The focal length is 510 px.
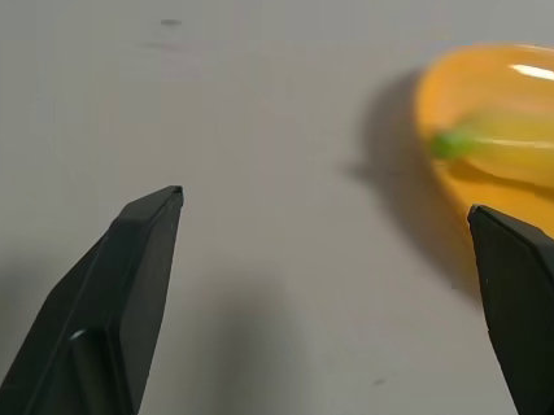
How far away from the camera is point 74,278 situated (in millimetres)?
93

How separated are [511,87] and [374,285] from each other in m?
0.136

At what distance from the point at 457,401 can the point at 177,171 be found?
0.427 ft

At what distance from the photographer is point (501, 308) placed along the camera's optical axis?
10.6 centimetres

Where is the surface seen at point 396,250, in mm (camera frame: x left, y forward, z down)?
(-46, 197, 17)

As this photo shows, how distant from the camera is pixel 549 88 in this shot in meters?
0.253

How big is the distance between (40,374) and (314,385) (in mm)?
100

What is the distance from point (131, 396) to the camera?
0.307 feet

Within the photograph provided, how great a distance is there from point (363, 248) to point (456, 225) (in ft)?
0.145

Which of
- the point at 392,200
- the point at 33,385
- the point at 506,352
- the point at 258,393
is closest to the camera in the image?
the point at 33,385

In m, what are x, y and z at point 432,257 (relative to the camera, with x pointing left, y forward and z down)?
(-0.060, 0.197, 0.019)

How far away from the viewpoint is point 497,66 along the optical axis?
0.253 meters

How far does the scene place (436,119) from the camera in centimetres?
22.4

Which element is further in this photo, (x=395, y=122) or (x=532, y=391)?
(x=395, y=122)

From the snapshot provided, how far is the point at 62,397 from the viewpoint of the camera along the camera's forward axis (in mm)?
78

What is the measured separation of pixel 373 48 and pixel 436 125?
0.241 ft

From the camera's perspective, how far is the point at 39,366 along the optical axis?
76mm

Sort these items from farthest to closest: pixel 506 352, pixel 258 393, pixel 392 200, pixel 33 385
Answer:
pixel 392 200 → pixel 258 393 → pixel 506 352 → pixel 33 385

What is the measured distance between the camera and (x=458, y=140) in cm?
20.5

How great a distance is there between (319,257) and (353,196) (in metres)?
0.035

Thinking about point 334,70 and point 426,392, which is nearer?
point 426,392

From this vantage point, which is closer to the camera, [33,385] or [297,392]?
[33,385]

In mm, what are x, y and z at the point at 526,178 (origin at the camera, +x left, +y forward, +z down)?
(-106, 215, -12)
